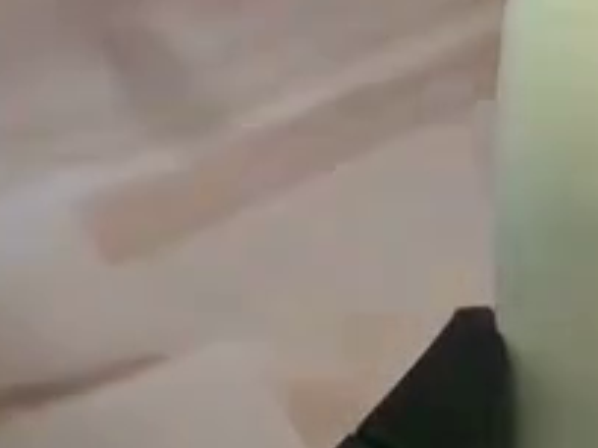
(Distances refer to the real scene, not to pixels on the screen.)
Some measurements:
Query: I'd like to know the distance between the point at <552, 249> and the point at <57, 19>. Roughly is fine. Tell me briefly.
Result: Just about 7 inches.
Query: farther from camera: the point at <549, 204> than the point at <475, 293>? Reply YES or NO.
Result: NO.
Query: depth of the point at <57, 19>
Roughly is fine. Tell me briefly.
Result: 9 inches, roughly.
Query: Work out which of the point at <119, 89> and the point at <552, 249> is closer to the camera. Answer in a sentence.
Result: Pretty sure it's the point at <552, 249>.
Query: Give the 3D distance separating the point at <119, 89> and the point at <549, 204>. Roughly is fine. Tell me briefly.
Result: Estimated: 6 inches.
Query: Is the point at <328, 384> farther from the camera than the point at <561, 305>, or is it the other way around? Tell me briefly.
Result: the point at <328, 384>
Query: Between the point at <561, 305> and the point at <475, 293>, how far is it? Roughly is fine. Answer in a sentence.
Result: I get 5 inches.
